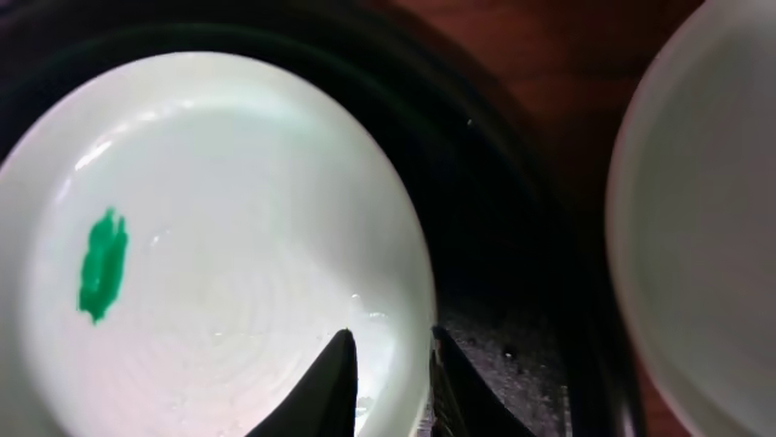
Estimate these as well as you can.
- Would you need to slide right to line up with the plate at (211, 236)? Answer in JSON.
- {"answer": false}
